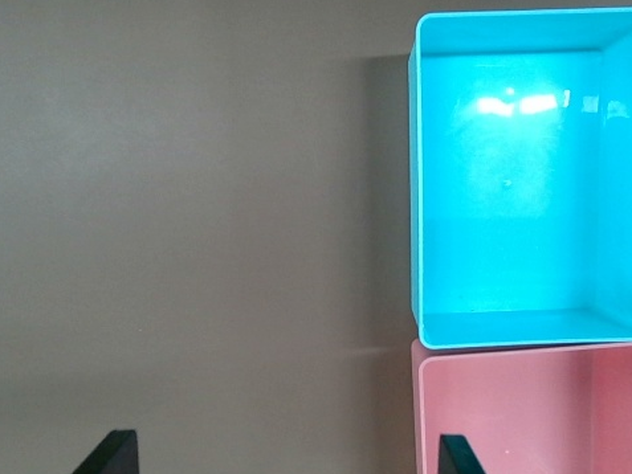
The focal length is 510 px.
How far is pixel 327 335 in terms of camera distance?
606 mm

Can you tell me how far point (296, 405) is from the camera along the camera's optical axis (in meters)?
0.614

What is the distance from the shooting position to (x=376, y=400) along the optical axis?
612mm

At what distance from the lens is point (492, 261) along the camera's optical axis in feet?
1.955

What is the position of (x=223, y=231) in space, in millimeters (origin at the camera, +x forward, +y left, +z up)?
(597, 107, 7)

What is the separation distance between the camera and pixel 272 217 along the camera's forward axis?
0.595 metres

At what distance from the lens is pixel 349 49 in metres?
0.578

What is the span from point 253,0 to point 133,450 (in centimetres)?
53.6

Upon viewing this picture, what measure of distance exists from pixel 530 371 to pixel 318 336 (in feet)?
0.852

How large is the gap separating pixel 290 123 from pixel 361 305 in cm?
22.4

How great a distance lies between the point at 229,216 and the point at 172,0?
24.5cm

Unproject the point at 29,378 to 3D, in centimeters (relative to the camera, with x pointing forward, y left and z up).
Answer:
(61.5, 34.5, -17.1)

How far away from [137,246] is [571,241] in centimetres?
50.7

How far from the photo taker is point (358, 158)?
0.588 meters

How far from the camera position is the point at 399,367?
23.95 inches

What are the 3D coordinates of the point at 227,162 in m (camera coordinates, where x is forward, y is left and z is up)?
(0.590, 0.101, 0.085)

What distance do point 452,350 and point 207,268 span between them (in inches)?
11.47

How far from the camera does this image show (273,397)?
613 millimetres
